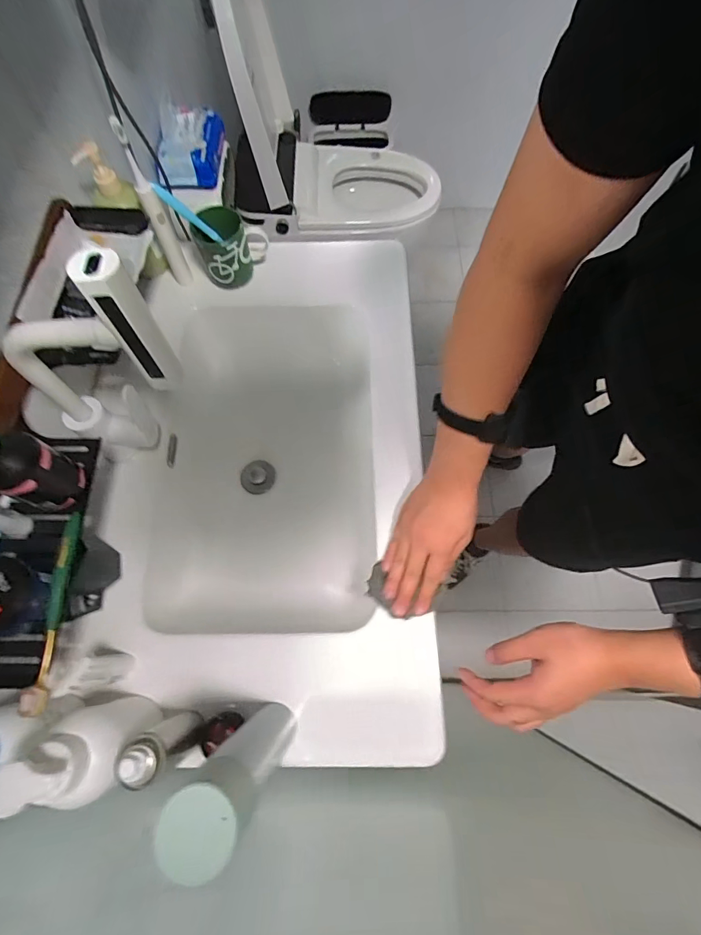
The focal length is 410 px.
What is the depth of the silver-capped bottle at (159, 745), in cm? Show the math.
Opposite edges: (118, 783), (197, 712)
Real span across the view: about 10.7 cm
Span in the image = sqrt((197 - 118)^2 + (783 - 712)^2) = 106 px
Distance from the camera = focal length * real span / span in the image = 410 * 10.7 / 106 = 41.4 cm
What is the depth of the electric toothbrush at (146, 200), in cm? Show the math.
Opposite edges: (113, 115), (188, 285)
Real span across the view: about 27.3 cm
Span in the image = sqrt((188 - 113)^2 + (285 - 115)^2) = 186 px
Distance from the camera = focal length * real span / span in the image = 410 * 27.3 / 186 = 60.2 cm
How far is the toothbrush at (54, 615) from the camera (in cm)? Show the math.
Opposite edges: (82, 516), (29, 718)
Real span across the view: about 20.2 cm
Span in the image = sqrt((82 - 29)^2 + (718 - 516)^2) = 209 px
Distance from the camera = focal length * real span / span in the image = 410 * 20.2 / 209 = 39.6 cm
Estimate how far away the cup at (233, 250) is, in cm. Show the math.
Opposite edges: (188, 224), (253, 275)
Real span across the view: about 13.6 cm
Span in the image = sqrt((253 - 188)^2 + (275 - 224)^2) = 83 px
Distance from the camera = focal length * real span / span in the image = 410 * 13.6 / 83 = 67.2 cm
